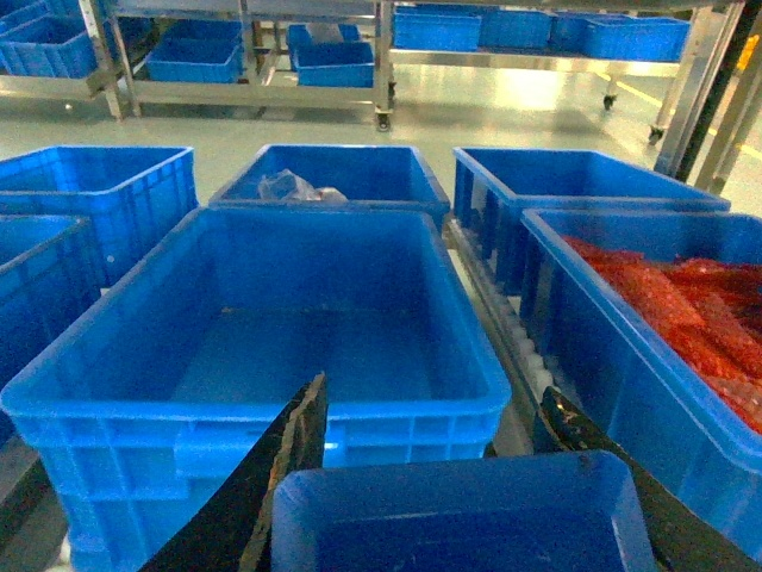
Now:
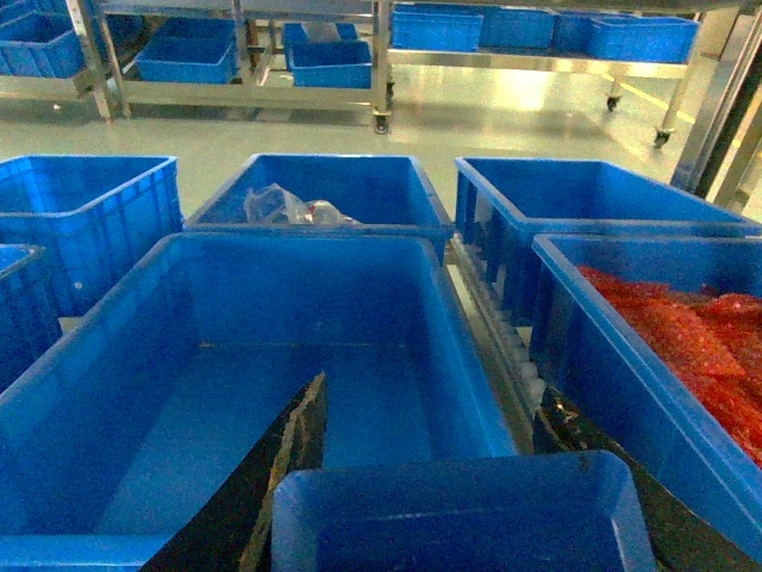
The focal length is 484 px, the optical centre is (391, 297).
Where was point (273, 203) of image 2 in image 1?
[284, 188]
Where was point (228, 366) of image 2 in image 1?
[248, 327]
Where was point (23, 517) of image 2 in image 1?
hidden
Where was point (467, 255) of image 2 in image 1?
[464, 238]
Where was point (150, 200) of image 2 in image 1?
[171, 186]
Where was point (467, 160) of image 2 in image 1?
[464, 149]
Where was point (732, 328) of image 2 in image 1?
[697, 288]
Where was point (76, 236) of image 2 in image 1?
[110, 213]
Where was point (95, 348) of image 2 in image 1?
[144, 294]
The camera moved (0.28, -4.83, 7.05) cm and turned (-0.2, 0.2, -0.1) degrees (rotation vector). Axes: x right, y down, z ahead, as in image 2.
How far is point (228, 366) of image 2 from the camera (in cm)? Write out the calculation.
Match in image 1: (248, 327)
Lens distortion: small
Without the rotation = (248, 327) rotated by (0.2, -0.2, 0.1) degrees = (246, 325)
Disparity in y = 325 - 366 = -41 px
Pixels from centre = 325 - 297 = 28 px
Depth = (focal length * move down - pixels from centre * move ahead) / disparity = (484 * (-4.83) - 28 * 7.05) / (-41) = (-2337.72 - 197.4) / (-41) = -2535.12 / (-41) = 61.8 cm
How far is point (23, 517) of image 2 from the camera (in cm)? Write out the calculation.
Match in image 1: hidden, so can't triangulate
Estimated depth: about 31.6 cm
